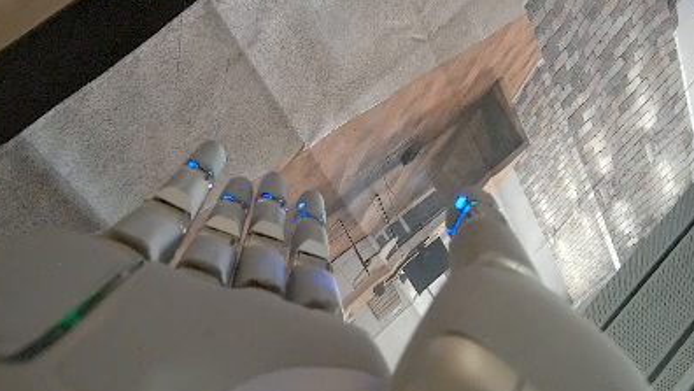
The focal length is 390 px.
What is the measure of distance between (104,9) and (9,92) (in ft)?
0.401

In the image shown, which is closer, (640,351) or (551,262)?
(551,262)

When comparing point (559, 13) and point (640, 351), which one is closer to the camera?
point (559, 13)

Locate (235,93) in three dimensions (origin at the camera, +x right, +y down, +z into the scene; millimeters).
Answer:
(-131, -110, 451)

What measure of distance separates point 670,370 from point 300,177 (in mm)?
1404

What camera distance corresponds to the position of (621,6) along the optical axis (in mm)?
672

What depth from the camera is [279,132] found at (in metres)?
0.481

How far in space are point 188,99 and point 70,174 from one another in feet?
0.463

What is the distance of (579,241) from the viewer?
0.745 m

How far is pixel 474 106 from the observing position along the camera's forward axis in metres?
0.592

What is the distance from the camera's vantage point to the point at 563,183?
69.9 cm

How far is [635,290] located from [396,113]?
4.395 feet

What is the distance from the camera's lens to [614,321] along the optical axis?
4.507 ft

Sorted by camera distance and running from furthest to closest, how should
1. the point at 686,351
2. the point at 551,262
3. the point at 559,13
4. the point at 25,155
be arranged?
the point at 686,351 > the point at 551,262 > the point at 559,13 > the point at 25,155

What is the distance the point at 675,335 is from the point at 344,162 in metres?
1.391

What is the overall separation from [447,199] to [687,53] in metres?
0.578

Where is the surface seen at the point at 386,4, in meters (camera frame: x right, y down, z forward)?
(0.050, -0.230, 0.507)

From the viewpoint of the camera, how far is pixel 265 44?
455mm

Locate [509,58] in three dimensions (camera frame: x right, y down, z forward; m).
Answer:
(0.246, -0.193, 0.601)

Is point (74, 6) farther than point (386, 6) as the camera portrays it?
No

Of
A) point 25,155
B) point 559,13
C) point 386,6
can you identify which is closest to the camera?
point 25,155

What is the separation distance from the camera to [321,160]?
511 millimetres

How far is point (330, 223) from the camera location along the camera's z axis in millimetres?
535
